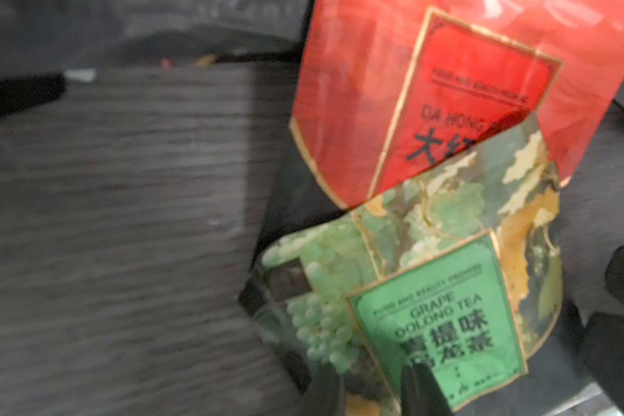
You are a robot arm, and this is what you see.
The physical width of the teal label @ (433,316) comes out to 3.3 centimeters.
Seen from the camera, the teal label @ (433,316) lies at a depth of 8.5 centimeters.
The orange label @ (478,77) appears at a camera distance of 7.6 centimeters.
